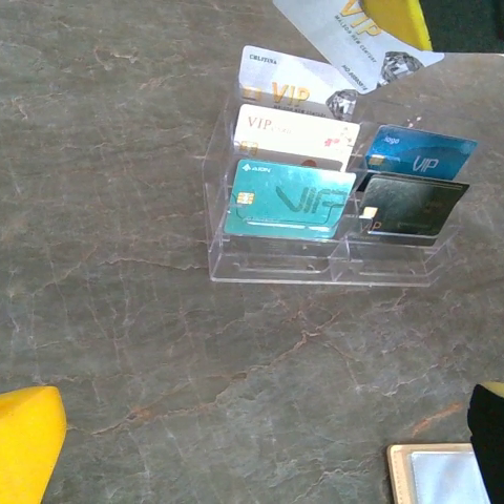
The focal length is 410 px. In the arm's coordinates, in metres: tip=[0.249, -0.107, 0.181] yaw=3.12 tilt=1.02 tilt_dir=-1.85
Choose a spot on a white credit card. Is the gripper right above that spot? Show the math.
White credit card: pixel (276, 135)
Where the gripper would land: (155, 453)
Offset right in the image ≈ 0.045 m
Offset up in the image ≈ 0.182 m
Image right, in the arm's axes = (cos(yaw), sin(yaw)) = (cos(3.12), sin(3.12)) = (-1.000, 0.022)
Image up, in the arm's axes = (-sin(yaw), cos(yaw)) = (-0.022, -1.000)
Move = offset right × image right + offset up × image up = 0.045 × (-1.000, 0.022) + 0.182 × (-0.022, -1.000) = (-0.049, -0.181) m
New position = tip + move = (0.249, -0.107) + (-0.049, -0.181) = (0.200, -0.288) m
Length of the move = √((-0.049)² + (-0.181)²) = 0.188 m
Lined up (within 0.02 m)? 0.188 ≥ 0.02, so no
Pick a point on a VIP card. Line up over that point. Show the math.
VIP card: pixel (408, 205)
Where the gripper would land: (155, 453)
Offset right in the image ≈ 0.162 m
Offset up in the image ≈ 0.170 m
Image right, in the arm's axes = (cos(yaw), sin(yaw)) = (cos(3.12), sin(3.12)) = (-1.000, 0.022)
Image up, in the arm's axes = (-sin(yaw), cos(yaw)) = (-0.022, -1.000)
Move = offset right × image right + offset up × image up = 0.162 × (-1.000, 0.022) + 0.170 × (-0.022, -1.000) = (-0.166, -0.166) m
New position = tip + move = (0.249, -0.107) + (-0.166, -0.166) = (0.083, -0.273) m
Length of the move = √((-0.166)² + (-0.166)²) = 0.235 m
Lined up already (within 0.02 m)? 0.235 ≥ 0.02, so no
